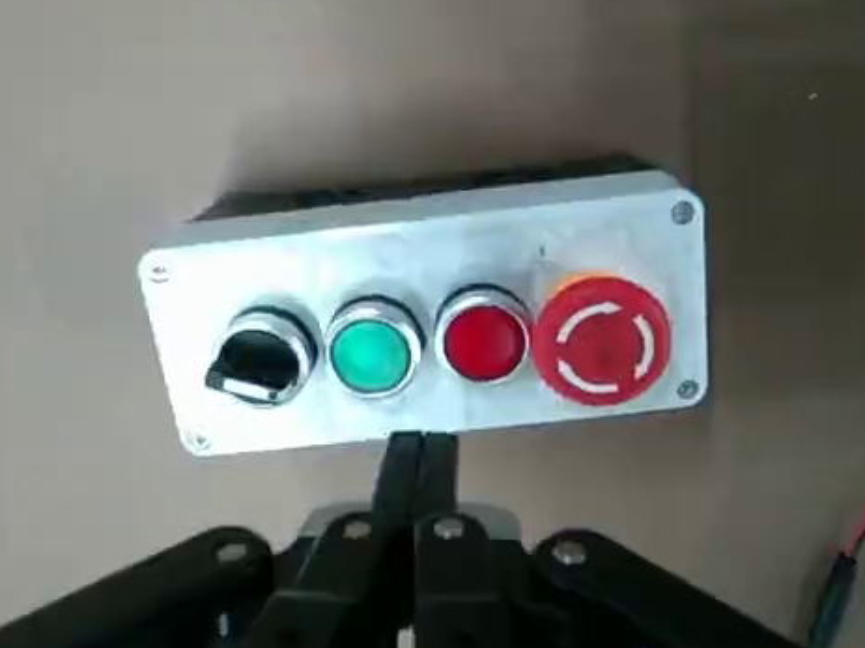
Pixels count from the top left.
the control box depth:
8.7 inches
camera-to-small red button @ [484, 337] distance:
8.4 inches
breadth of the small red button @ [484, 337]:
1.0 inches
